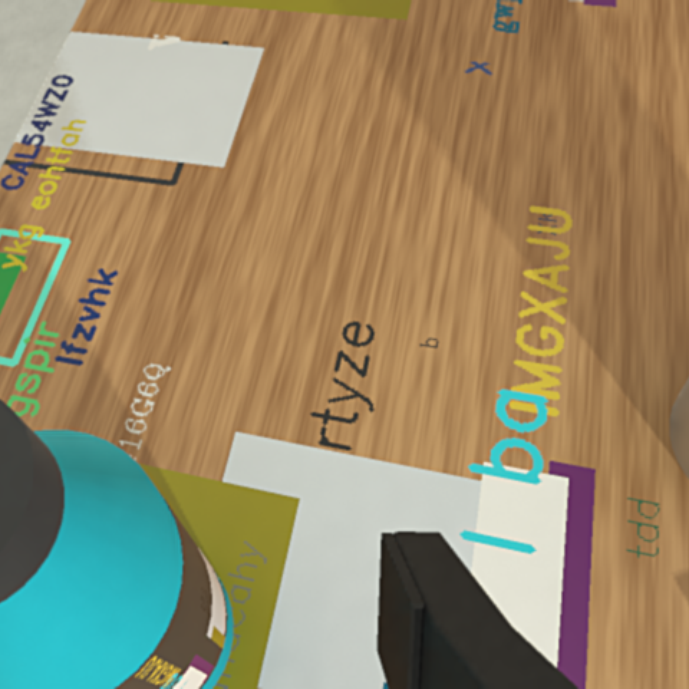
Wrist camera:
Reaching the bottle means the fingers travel 8 mm left, 15 mm up and 17 mm back.
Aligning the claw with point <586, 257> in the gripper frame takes 142 mm right and 42 mm up.
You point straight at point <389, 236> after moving 76 mm right and 49 mm up.
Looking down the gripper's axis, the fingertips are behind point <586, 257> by 155 mm.
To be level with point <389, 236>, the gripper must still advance 170 mm.
